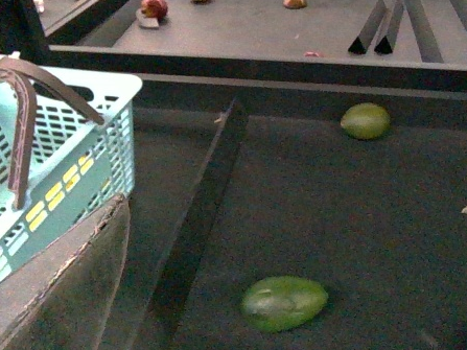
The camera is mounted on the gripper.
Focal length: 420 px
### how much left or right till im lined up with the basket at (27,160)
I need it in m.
left by 0.224

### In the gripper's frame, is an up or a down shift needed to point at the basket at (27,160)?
down

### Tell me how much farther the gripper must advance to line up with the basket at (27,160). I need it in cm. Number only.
22.7

